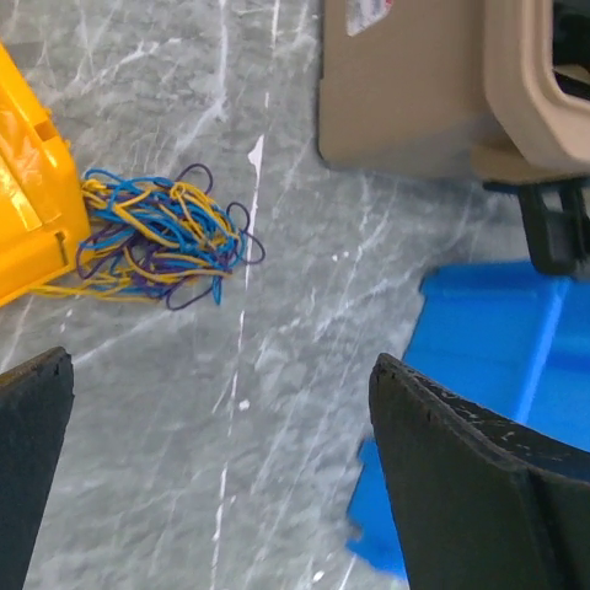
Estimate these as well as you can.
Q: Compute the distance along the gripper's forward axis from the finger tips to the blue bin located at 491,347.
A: 115 millimeters
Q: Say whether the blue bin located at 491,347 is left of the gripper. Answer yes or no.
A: no
